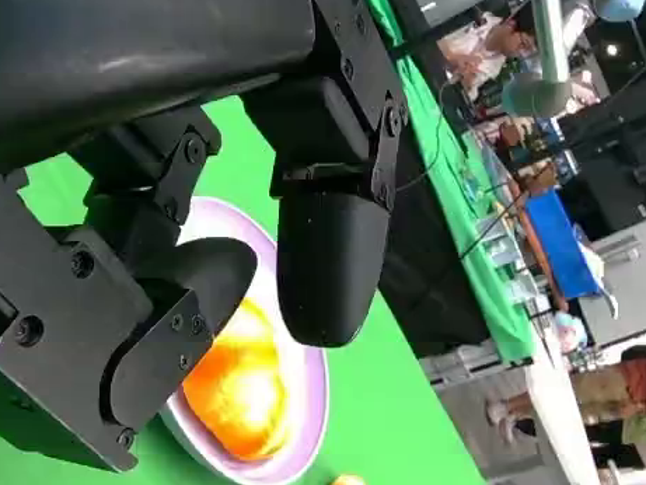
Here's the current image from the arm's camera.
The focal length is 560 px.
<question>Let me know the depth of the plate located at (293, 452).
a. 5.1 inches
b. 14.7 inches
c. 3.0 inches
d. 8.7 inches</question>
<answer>b.</answer>
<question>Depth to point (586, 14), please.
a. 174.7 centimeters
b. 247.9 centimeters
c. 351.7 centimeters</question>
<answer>a.</answer>
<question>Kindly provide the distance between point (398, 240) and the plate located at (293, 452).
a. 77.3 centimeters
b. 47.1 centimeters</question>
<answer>a.</answer>
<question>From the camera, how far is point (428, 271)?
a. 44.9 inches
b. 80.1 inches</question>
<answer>a.</answer>
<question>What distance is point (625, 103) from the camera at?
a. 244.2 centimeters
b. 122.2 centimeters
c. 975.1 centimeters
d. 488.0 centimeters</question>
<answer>a.</answer>
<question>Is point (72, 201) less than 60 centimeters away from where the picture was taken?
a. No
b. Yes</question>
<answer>b.</answer>
